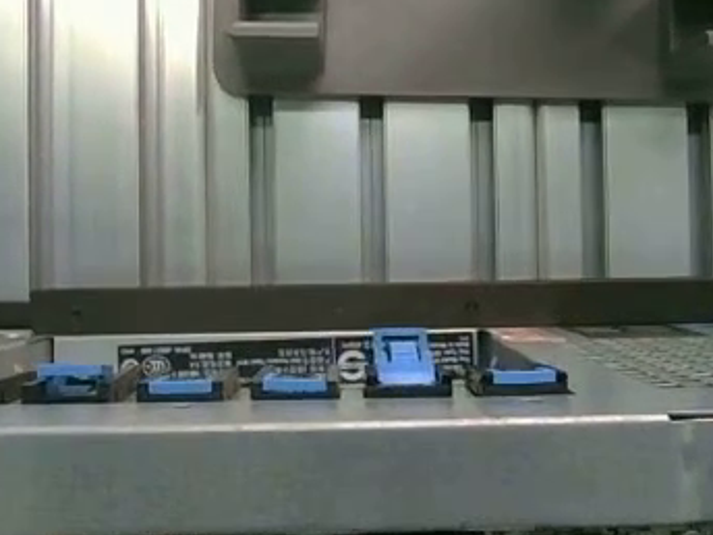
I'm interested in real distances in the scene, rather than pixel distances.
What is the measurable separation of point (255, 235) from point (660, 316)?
14.3cm

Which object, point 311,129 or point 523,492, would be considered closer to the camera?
point 523,492

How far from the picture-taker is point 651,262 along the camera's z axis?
294 millimetres

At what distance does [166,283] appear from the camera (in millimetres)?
290

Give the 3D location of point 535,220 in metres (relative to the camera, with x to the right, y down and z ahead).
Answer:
(0.065, -0.017, 0.294)

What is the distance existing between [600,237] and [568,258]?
0.01 metres

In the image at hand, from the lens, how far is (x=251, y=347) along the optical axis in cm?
27.5

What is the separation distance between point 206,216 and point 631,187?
15.4 centimetres

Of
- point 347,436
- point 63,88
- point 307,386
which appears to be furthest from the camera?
point 63,88

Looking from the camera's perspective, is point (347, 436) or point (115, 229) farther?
point (115, 229)

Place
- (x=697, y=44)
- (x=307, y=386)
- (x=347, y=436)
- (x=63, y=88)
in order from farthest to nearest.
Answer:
(x=63, y=88) > (x=697, y=44) > (x=307, y=386) > (x=347, y=436)

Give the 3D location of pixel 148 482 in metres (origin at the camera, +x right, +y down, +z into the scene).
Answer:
(-0.031, 0.032, 0.123)

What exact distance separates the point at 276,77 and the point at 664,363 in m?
0.17

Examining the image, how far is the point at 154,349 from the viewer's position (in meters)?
0.28

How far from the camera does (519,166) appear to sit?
29.4 cm

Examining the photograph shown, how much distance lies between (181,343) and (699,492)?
0.19 m

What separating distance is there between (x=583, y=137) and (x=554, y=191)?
23 mm

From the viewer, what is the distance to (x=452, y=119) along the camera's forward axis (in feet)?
0.96

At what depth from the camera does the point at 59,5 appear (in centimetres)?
28.9

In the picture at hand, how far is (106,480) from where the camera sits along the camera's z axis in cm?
12.3

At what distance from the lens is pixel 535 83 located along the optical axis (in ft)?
0.95

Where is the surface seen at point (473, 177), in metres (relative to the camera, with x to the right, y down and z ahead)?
(0.042, -0.033, 0.294)

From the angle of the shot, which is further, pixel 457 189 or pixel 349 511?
pixel 457 189
